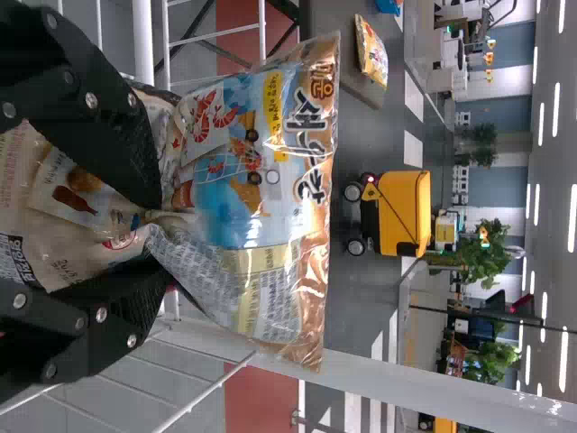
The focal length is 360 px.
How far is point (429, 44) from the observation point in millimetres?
5569

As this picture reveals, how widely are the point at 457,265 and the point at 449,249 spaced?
0.449 m

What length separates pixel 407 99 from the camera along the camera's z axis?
219.72 inches

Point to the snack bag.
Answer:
(261,180)

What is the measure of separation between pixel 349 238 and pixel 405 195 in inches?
30.44

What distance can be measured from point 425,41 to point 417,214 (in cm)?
390.3

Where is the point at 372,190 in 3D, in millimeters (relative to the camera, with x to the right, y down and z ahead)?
(697, -206, 3094)

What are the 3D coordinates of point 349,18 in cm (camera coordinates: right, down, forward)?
(18.0, -62.3, 112.0)

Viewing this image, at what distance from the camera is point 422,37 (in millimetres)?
5548

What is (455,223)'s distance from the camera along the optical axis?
23.117 ft

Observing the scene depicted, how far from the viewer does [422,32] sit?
18.231 ft

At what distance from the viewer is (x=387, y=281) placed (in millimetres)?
4732

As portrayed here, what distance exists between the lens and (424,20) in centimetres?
558.9

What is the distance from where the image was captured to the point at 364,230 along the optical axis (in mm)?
3281
